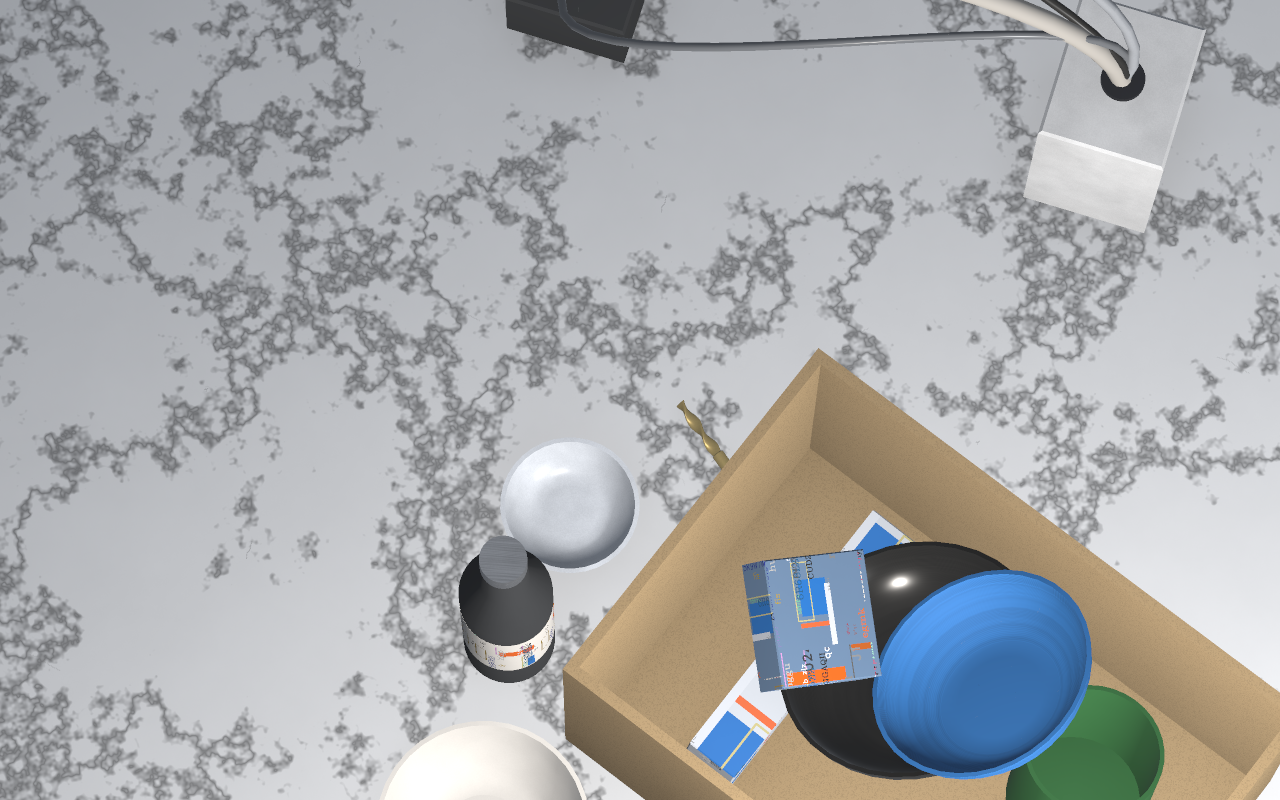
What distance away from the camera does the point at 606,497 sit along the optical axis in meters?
3.948

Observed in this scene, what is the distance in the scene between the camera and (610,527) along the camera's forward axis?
12.932 ft

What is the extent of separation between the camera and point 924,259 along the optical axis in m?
3.995

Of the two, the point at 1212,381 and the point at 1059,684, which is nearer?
the point at 1059,684

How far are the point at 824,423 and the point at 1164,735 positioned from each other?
30.4 cm

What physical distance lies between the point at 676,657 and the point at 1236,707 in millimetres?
384

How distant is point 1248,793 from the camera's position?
3698 millimetres

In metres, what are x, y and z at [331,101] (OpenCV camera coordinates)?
(-0.207, -0.200, 4.021)

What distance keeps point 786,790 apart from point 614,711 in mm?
237

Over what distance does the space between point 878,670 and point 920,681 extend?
0.034 metres

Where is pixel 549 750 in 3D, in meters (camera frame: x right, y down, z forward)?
(-0.058, 0.226, 3.867)

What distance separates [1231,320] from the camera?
3.985 metres

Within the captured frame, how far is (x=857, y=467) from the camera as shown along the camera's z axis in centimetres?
391.4

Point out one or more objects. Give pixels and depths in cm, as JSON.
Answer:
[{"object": "box", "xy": [811, 620], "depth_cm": 372.4}]

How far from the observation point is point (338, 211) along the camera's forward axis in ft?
13.129

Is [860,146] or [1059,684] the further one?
[860,146]

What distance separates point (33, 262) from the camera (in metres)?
3.992
